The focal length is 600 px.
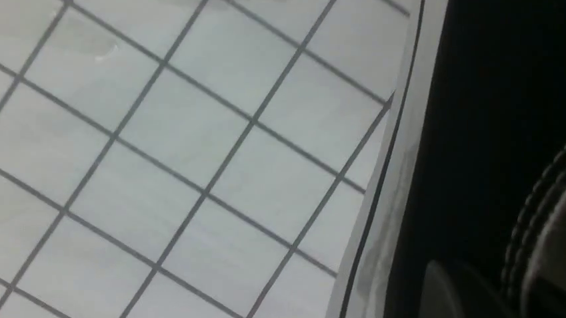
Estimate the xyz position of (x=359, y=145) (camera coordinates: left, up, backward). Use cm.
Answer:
(-3.5, 0.6, -27.7)

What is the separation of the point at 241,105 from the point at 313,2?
56 mm

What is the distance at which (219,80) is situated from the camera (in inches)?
10.50

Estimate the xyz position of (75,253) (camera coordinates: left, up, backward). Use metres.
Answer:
(0.091, -0.042, -0.261)

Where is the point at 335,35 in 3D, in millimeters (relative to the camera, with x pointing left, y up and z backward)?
(-24, 56, -273)

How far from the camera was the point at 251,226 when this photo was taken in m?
0.27

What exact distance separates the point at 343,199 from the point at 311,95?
50mm

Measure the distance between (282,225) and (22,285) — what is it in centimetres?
11.8

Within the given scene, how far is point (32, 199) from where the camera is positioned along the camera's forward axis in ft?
0.84

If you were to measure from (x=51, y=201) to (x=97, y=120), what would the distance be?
4.1 cm

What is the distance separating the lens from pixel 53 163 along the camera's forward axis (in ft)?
0.84

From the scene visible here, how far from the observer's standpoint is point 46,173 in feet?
0.84

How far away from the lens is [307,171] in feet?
0.90

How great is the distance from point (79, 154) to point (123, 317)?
75 millimetres

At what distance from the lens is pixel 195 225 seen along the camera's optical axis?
0.878 ft

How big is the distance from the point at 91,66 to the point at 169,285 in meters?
0.10

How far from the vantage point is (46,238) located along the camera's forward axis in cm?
25.8

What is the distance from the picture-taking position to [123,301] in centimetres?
26.4
